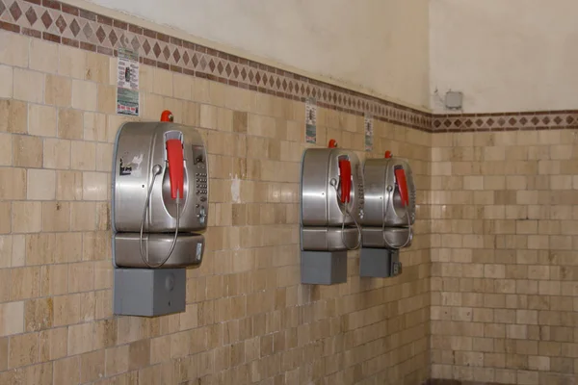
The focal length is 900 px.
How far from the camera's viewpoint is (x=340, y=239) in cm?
624

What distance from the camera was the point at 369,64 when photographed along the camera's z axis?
7.73 metres

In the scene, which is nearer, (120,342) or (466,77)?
(120,342)

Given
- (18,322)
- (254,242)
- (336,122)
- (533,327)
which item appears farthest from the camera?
(533,327)

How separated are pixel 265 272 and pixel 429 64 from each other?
403cm

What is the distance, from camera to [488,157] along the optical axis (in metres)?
8.98

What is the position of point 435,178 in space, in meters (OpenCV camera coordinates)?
(1.49, -0.14, 9.16)

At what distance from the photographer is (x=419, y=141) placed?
884 centimetres

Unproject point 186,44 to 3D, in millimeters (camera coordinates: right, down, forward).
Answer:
(-582, -839, 5117)

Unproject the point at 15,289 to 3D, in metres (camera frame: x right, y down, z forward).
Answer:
(-1.20, 0.43, 3.96)

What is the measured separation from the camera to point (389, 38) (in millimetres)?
8125

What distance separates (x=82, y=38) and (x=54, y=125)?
467 mm

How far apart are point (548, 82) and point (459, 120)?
94cm

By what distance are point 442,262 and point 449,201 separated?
2.02 feet

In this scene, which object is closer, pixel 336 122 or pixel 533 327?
pixel 336 122

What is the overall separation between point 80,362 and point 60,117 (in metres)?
1.18

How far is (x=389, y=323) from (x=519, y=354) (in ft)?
5.26

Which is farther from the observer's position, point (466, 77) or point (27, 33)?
point (466, 77)

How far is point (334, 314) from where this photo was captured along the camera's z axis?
23.1ft

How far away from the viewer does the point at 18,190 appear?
3.97 meters

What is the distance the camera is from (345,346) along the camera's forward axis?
7215 mm

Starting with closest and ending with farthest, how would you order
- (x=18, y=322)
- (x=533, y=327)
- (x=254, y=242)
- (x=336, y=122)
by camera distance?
(x=18, y=322)
(x=254, y=242)
(x=336, y=122)
(x=533, y=327)

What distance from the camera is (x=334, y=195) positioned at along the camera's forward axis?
6227mm
